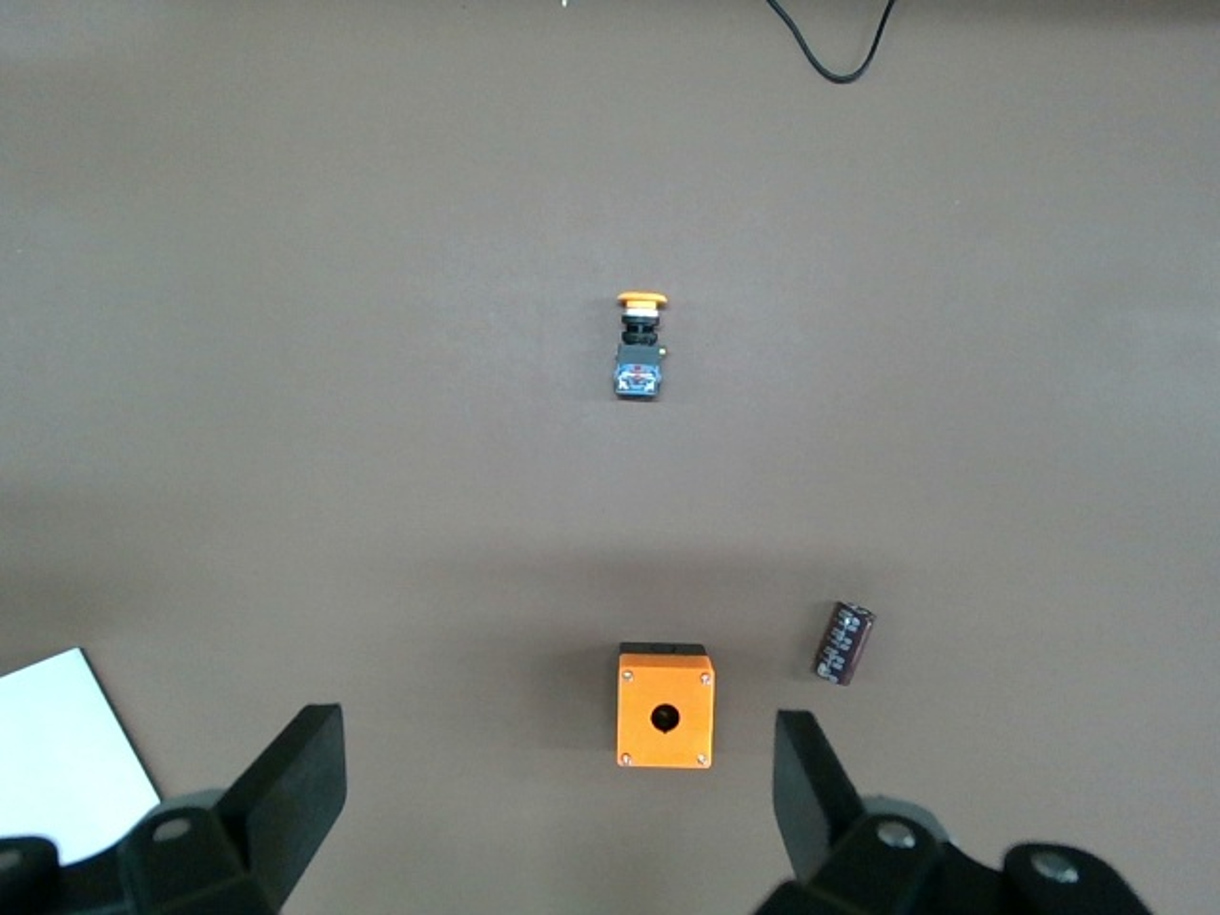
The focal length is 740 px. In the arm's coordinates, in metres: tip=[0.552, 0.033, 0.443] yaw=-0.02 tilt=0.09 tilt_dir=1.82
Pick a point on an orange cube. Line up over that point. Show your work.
Orange cube: at (664, 706)
Going straight down, the gripper lands at: (609, 515)
Gap right in the image ≈ 0.042 m
Gap up in the image ≈ -0.142 m
Image right, in the arm's axes = (cos(yaw), sin(yaw)) = (cos(-0.02), sin(-0.02)) = (1.000, -0.020)
Image up, in the arm's axes = (-sin(yaw), cos(yaw)) = (0.020, 1.000)
Move = gap right × image right + gap up × image up = 0.042 × (1.000, -0.020) + (-0.142) × (0.020, 1.000) = (0.039, -0.143) m
New position = tip + move = (0.552, 0.033) + (0.039, -0.143) = (0.591, -0.110) m
Distance to move = √(0.039² + (-0.143)²) = 0.148 m
Lined up already (within 0.02 m)? 0.148 ≥ 0.02, so no
